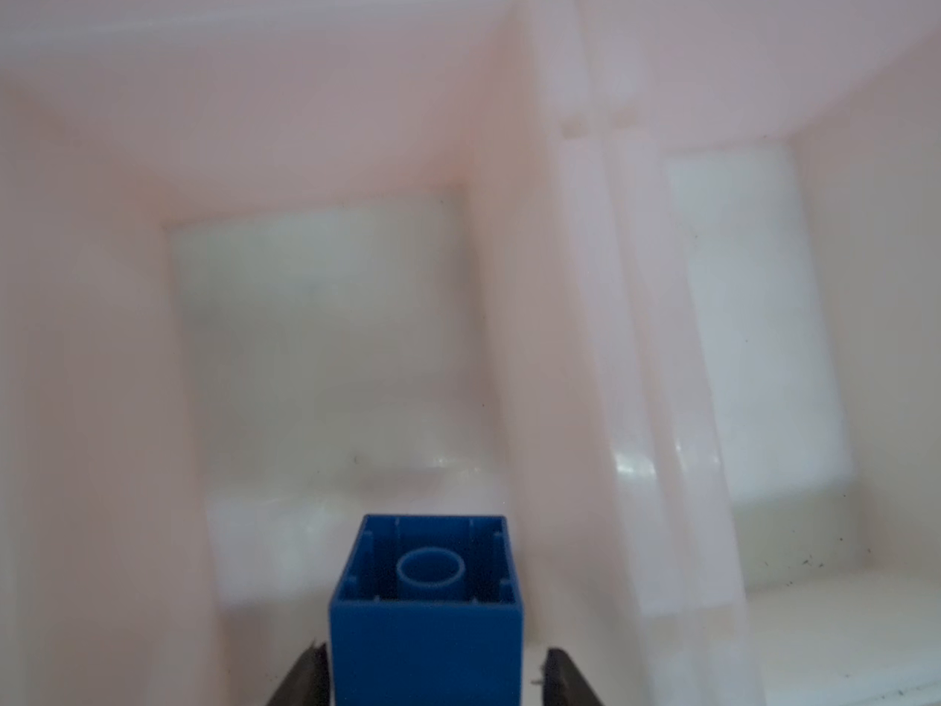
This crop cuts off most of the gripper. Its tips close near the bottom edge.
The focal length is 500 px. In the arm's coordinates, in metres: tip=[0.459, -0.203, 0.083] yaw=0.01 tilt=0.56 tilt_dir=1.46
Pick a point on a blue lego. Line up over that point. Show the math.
Blue lego: at (427, 685)
Where the gripper would land: (430, 674)
Error right in the image ≈ -0.001 m
Error up in the image ≈ 0.000 m
Image right, in the arm's axes = (cos(yaw), sin(yaw)) = (cos(0.01), sin(0.01)) = (1.000, 0.010)
Image up, in the arm's axes = (-sin(yaw), cos(yaw)) = (-0.010, 1.000)
Move = error right × image right + error up × image up = -0.001 × (1.000, 0.010) + 0.000 × (-0.010, 1.000) = (-0.001, 0.000) m
Target = tip + move = (0.459, -0.203) + (-0.001, 0.000) = (0.458, -0.203) m
Length of the move = √((-0.001)² + 0.000²) = 0.001 m
Lined up to begin with (within 0.02 m)? 0.001 < 0.02, so yes
